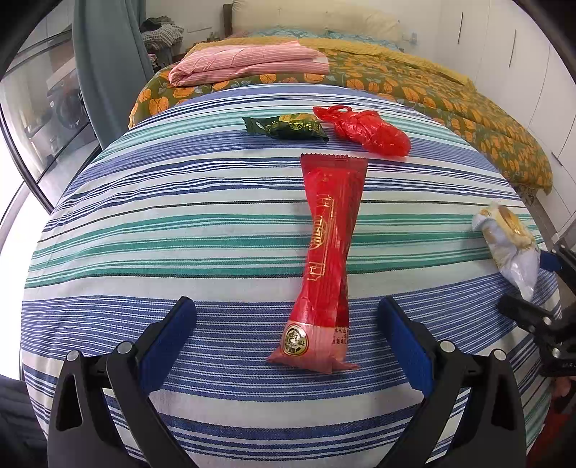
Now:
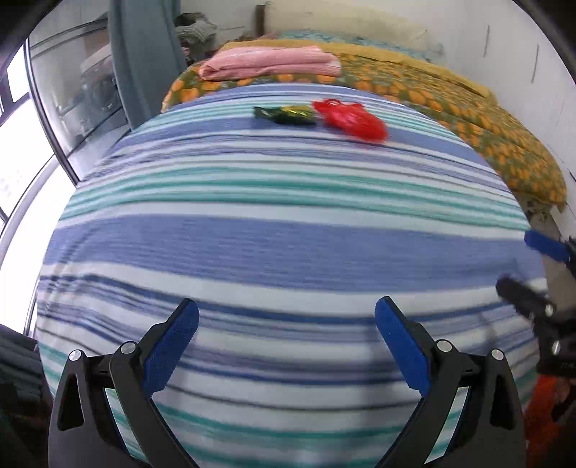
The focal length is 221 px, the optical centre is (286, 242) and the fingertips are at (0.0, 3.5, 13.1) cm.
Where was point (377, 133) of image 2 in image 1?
[399, 148]
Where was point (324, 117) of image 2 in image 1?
[332, 128]
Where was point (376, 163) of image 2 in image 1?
[408, 190]
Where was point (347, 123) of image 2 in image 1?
[364, 136]
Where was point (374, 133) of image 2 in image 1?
[396, 148]
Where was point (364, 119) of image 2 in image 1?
[383, 131]
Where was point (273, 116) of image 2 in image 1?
[270, 129]
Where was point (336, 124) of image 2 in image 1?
[350, 138]
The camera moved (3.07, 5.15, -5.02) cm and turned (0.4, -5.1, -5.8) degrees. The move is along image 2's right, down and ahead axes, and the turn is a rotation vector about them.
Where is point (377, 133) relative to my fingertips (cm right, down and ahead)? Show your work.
Match in image 1: (399, 148)
Lens distortion: too large to triangulate
Depth ≈ 22.6 cm
Right of the camera ≈ 10.9 cm
Down from the camera ≈ -13.1 cm
From the fingertips = (right, down, depth) − fingertips = (10.9, -13.1, 22.6) − (0.0, 3.5, 13.1) = (10.9, -16.6, 9.5) cm
Would closing now pinch that exact spot? no
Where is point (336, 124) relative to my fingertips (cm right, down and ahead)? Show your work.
Match in image 1: (350, 138)
Lens distortion: noticeable, but triangulation still works here
Without the rotation = (350, 138) rotated by (-0.4, 5.1, 5.8) degrees = (382, 145)
Shift in x = 382 − 336 = 46 px
Pixels from centre = 382 − 286 = 96 px
Depth = (focal length × move right − pixels from centre × move ahead) ÷ shift = (221 × 3.07 − 96 × (-5.02)) ÷ 46 = (678.47 − (-481.92)) ÷ 46 = 1160.39 ÷ 46 = 25.2 cm
Right of the camera ≈ 6.5 cm
Down from the camera ≈ -15.3 cm
From the fingertips = (right, down, depth) − fingertips = (6.5, -15.3, 25.2) − (0.0, 3.5, 13.1) = (6.5, -18.8, 12.1) cm
Would closing now pinch that exact spot? no
